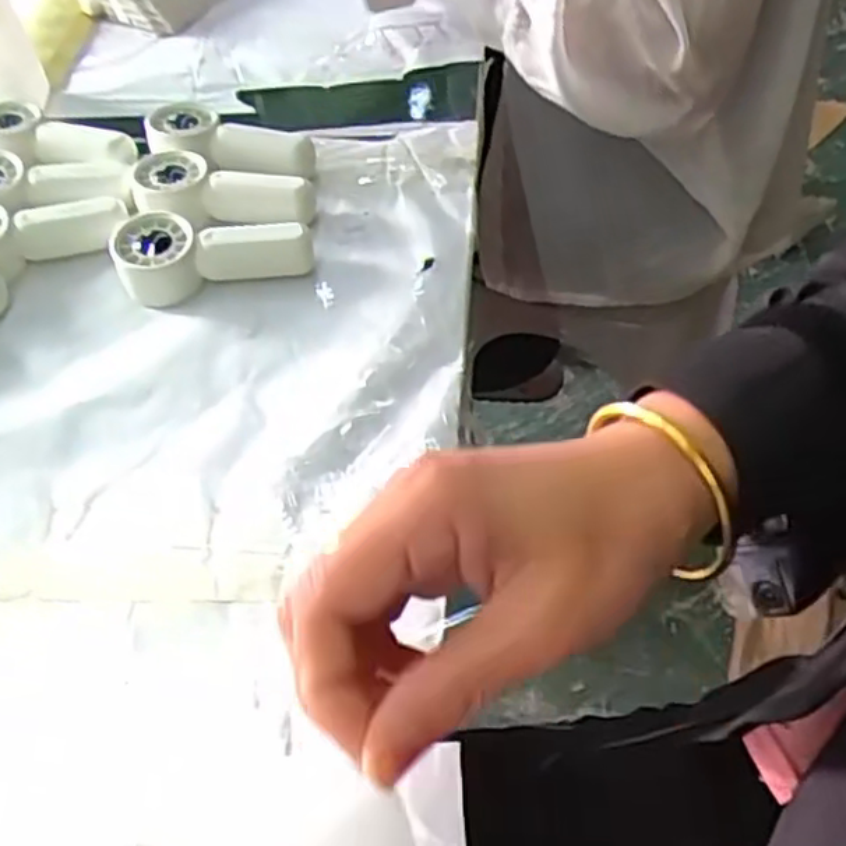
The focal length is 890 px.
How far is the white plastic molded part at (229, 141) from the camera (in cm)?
58.4
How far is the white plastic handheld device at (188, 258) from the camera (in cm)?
51.6
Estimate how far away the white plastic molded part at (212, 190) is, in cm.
55.5
